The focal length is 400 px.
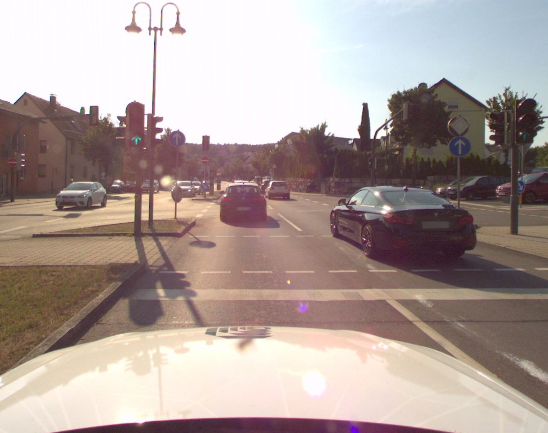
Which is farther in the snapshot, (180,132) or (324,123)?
(324,123)

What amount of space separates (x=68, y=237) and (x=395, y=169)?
33639 millimetres

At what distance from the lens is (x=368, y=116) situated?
6493 cm

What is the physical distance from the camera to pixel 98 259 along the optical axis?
7526 millimetres

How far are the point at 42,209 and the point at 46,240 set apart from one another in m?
12.0

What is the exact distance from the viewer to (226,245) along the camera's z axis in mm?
9234

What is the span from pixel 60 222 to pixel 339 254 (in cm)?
1078

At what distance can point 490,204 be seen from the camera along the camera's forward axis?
76.0ft

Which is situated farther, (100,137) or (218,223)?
(100,137)

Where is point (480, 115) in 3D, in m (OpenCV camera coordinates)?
(24.96, -12.44, 51.17)

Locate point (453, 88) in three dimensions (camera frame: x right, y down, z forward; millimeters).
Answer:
(22131, -15995, 51634)

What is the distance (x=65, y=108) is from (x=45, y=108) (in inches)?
273

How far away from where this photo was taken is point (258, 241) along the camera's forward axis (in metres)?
9.87

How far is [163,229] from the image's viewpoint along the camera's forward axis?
37.1 ft

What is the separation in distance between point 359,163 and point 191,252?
33.3 m

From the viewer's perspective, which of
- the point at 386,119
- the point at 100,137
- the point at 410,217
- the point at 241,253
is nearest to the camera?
the point at 410,217

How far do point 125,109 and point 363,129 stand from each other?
56.7 m

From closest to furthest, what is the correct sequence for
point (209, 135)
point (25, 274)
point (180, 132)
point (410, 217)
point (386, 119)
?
point (25, 274), point (410, 217), point (180, 132), point (209, 135), point (386, 119)

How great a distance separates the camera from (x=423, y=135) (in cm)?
3446

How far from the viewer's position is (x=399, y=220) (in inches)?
287

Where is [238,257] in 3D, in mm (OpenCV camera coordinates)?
(-738, 770, 7894)

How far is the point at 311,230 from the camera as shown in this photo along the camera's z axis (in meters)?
12.1

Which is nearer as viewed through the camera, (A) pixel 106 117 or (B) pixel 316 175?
(A) pixel 106 117
